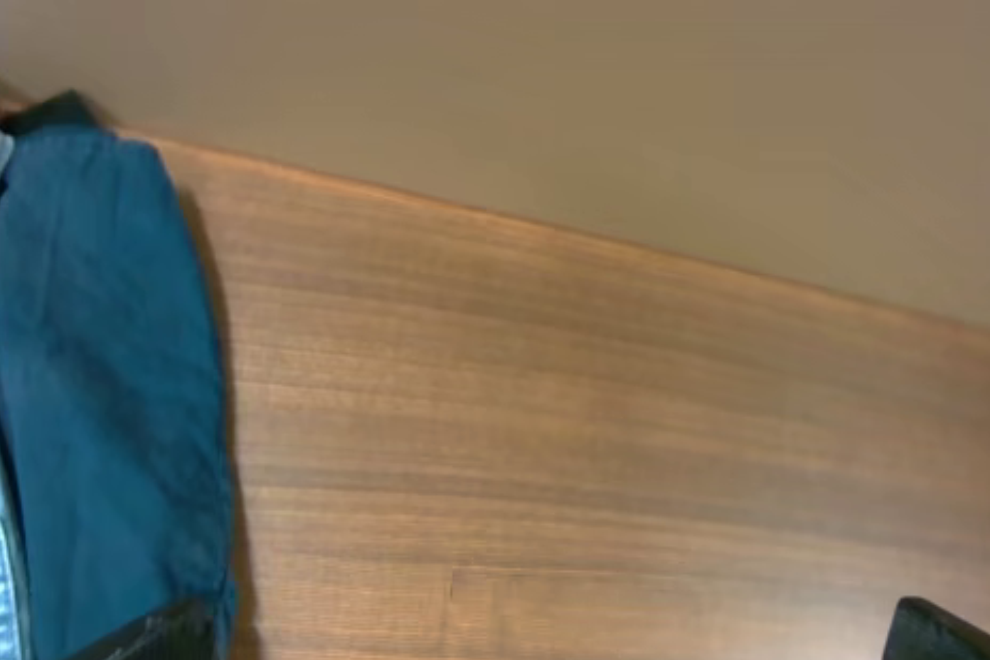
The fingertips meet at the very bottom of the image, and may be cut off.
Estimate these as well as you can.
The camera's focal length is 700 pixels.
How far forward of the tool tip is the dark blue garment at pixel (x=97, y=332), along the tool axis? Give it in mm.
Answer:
286 millimeters
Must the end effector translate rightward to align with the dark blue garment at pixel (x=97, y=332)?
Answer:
no
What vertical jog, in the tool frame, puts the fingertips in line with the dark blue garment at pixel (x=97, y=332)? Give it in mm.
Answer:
down 69 millimeters
